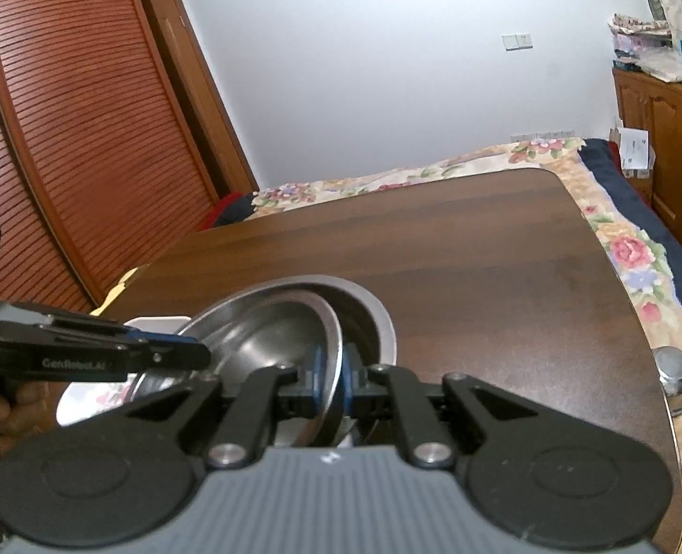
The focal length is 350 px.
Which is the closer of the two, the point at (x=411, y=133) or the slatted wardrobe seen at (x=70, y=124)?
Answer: slatted wardrobe seen at (x=70, y=124)
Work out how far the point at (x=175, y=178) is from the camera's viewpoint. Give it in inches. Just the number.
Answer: 47.1
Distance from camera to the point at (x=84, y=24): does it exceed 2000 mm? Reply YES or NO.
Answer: NO
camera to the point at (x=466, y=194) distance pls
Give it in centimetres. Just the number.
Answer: 39.2
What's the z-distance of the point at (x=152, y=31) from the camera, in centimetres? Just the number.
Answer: 100.9
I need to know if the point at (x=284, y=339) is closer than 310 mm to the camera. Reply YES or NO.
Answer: YES
